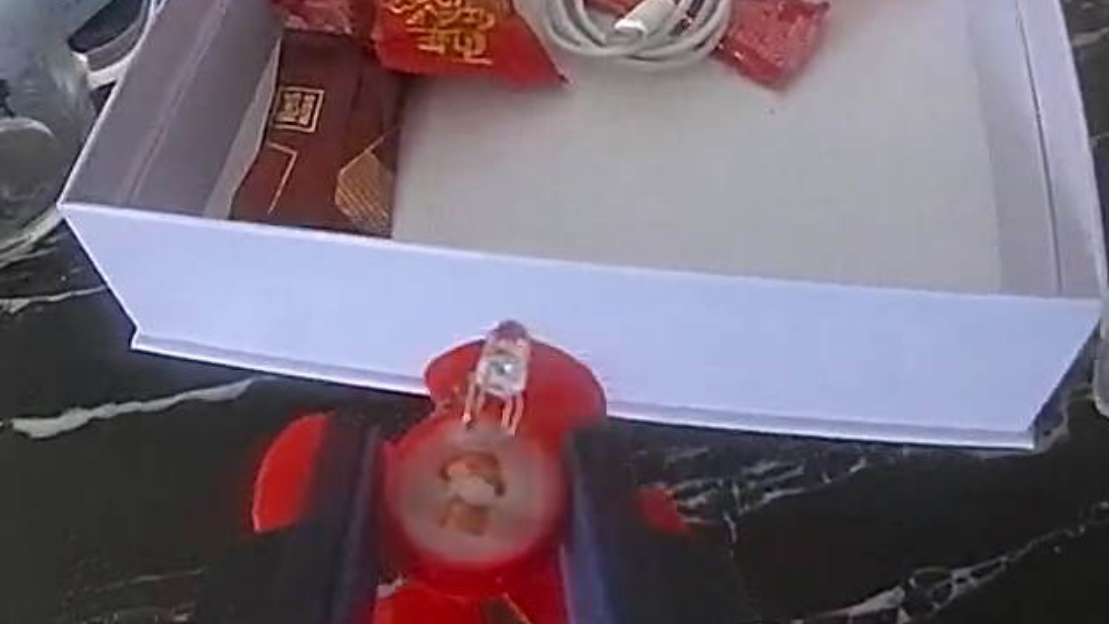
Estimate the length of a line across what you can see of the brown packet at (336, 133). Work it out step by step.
True size ≈ 3.6 cm
Opposite edges: (263, 125), (398, 141)
Size in the image = √((398 − 263)² + (141 − 125)²) = 136 px
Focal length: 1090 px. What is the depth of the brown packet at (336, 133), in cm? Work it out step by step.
Depth = focal length × true size / size in the image = 1090 × 3.6 / 136 = 28.9 cm
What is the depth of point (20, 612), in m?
0.22
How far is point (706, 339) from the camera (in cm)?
21.0
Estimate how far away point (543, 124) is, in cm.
29.7
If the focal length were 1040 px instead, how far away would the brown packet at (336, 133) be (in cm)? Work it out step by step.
Depth = focal length × true size / size in the image = 1040 × 3.6 / 136 = 27.5 cm
